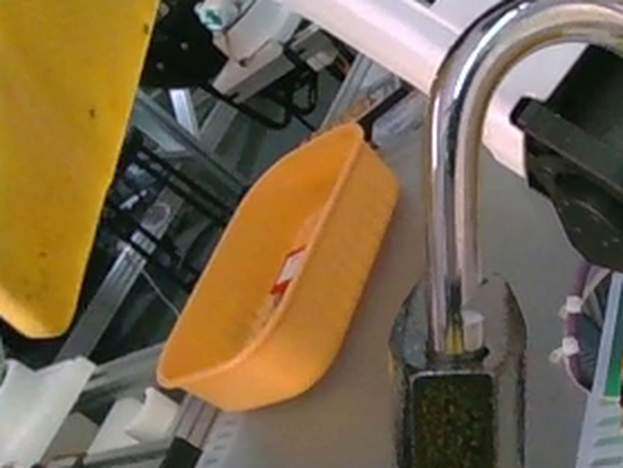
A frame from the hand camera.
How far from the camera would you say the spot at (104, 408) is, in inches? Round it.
About 38 inches from the camera.
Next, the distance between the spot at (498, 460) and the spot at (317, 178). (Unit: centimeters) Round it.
Straight line: 72 centimeters.
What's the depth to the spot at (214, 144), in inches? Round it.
Approximately 150 inches.
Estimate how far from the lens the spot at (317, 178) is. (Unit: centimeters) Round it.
79 centimeters.
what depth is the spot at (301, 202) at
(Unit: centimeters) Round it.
About 81 centimeters.
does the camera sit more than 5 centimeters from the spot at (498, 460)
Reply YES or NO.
YES.
